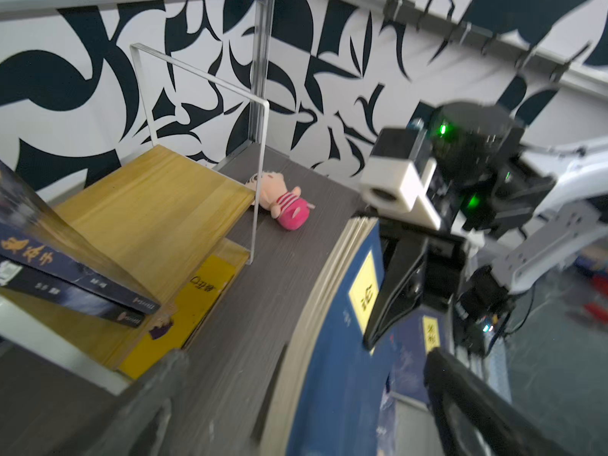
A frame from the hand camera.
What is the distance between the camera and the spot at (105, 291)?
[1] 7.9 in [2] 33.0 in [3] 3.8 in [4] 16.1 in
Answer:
[1]
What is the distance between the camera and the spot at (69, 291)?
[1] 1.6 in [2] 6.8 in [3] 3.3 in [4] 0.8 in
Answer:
[2]
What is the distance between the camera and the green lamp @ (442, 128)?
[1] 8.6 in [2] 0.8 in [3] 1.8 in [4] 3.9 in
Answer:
[1]
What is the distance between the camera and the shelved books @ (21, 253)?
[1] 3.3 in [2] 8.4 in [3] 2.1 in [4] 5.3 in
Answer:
[4]
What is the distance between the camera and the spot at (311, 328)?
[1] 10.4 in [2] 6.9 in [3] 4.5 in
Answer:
[3]
